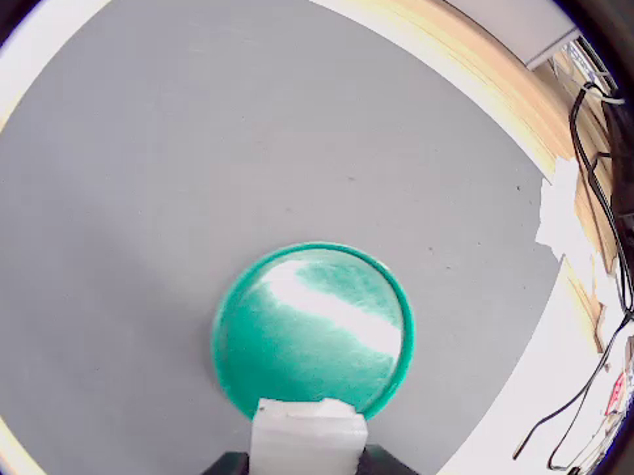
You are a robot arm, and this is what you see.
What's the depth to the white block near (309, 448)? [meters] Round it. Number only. 0.07
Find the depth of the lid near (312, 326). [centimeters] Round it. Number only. 15
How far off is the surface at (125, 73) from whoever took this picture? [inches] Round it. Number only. 6
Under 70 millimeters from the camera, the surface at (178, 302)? no
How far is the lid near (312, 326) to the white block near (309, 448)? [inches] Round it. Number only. 3
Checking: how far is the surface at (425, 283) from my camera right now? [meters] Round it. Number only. 0.16
